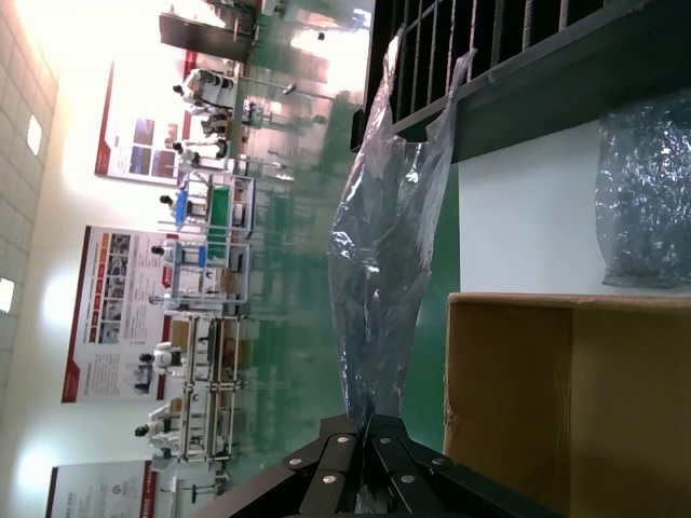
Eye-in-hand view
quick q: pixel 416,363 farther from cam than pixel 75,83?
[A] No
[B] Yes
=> [A]
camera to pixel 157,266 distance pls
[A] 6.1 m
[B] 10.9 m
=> [A]
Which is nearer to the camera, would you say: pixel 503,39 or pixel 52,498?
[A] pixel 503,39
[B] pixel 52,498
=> [A]
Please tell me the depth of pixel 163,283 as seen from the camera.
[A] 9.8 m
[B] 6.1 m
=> [B]
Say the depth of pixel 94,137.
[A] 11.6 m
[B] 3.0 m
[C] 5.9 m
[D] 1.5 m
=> [C]
